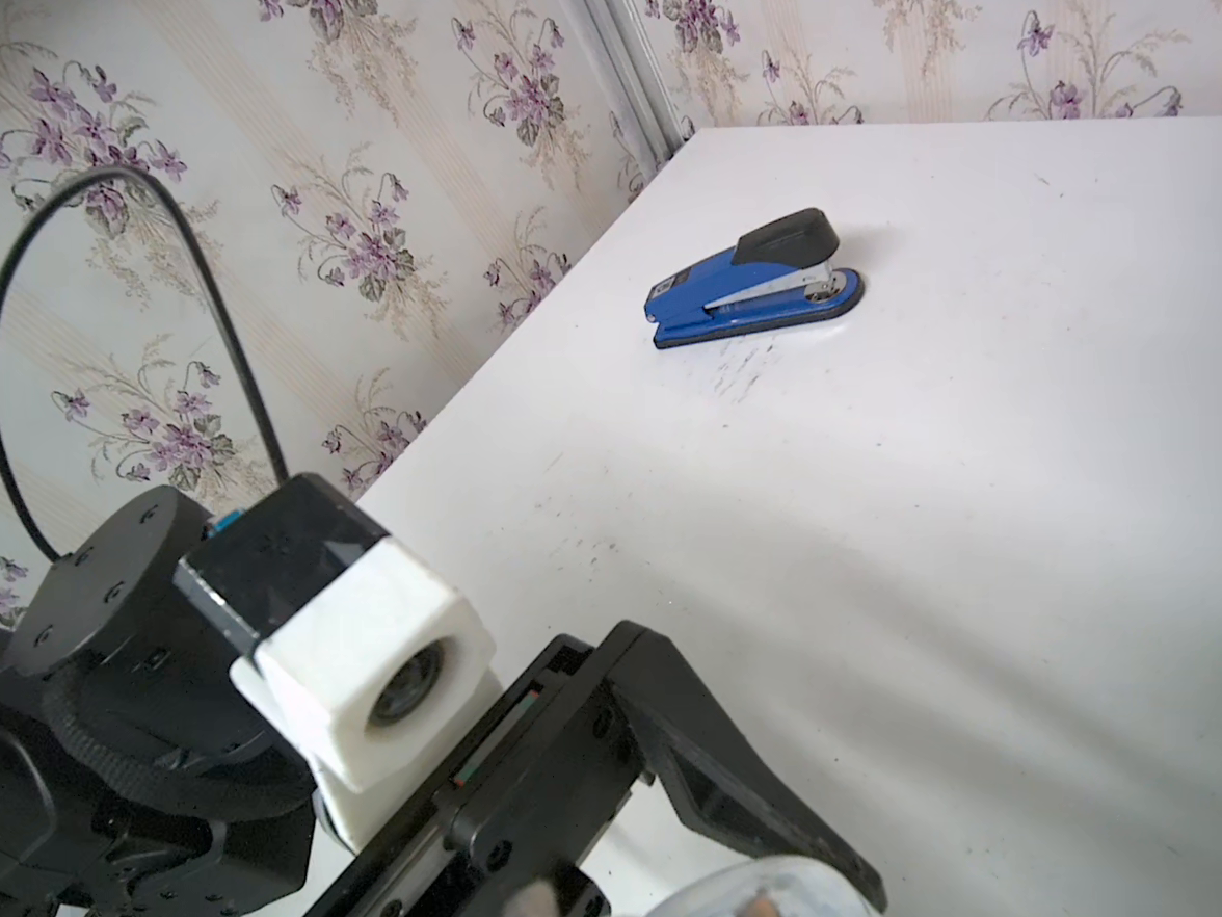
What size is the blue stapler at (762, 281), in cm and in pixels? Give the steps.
Physical size: about 13.7 cm
Edge pixels: (649, 319), (831, 259)
Apparent size = sqrt((831 - 649)^2 + (319 - 259)^2) = 192 px
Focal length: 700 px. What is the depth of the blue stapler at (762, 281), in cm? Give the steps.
Depth = focal length * physical size / apparent size = 700 * 13.7 / 192 = 49.9 cm
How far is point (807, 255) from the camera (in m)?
0.444
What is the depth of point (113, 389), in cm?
57.2
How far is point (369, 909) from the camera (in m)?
0.165
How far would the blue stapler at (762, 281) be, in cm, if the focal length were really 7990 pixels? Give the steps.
Depth = focal length * physical size / apparent size = 7990 * 13.7 / 192 = 570.1 cm
